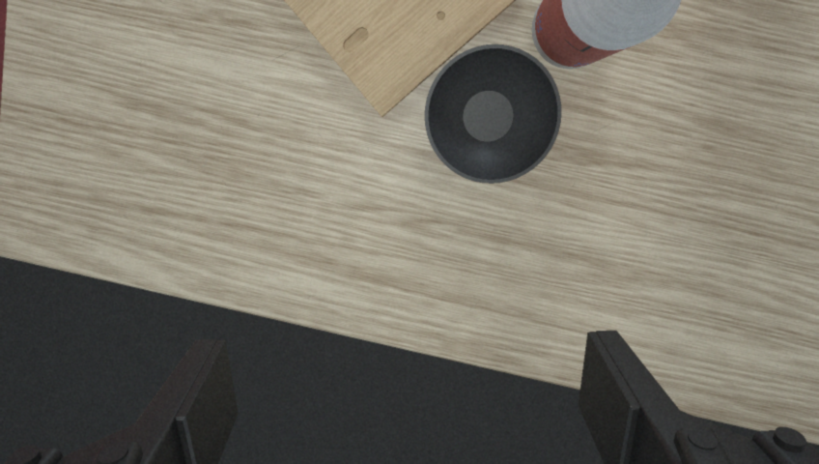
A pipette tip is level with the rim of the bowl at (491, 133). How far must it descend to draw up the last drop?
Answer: 37 mm.
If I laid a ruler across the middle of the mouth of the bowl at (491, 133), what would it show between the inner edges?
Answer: 89 mm.
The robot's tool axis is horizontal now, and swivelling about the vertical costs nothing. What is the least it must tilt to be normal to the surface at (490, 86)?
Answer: 55 degrees.
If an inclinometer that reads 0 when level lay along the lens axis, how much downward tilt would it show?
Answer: 78 degrees.
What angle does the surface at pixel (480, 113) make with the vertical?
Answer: 90 degrees.
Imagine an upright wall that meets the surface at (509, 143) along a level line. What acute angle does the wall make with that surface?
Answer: 51 degrees.
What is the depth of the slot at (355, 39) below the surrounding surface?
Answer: 4 mm.
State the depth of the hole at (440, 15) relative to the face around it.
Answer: 3 mm.
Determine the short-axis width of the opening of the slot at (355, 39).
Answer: 10 mm.
